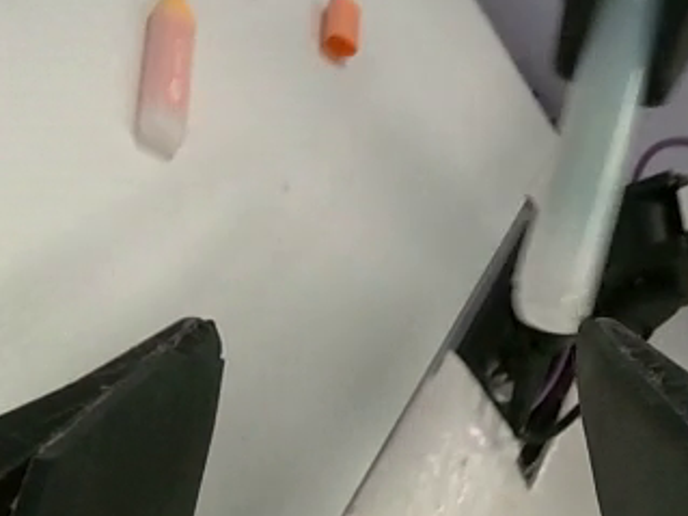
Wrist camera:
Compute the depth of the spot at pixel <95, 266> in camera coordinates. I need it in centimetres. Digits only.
37.1
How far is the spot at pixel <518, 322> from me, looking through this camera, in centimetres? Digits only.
59.0
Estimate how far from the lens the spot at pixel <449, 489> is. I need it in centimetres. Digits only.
48.8
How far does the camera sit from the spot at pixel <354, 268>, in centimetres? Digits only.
49.7
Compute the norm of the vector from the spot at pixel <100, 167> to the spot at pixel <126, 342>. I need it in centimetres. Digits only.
8.1
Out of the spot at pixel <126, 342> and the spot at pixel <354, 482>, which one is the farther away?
spot at pixel <354, 482>
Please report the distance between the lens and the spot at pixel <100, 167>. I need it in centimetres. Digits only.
39.1
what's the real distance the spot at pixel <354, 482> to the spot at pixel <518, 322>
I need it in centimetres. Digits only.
20.5
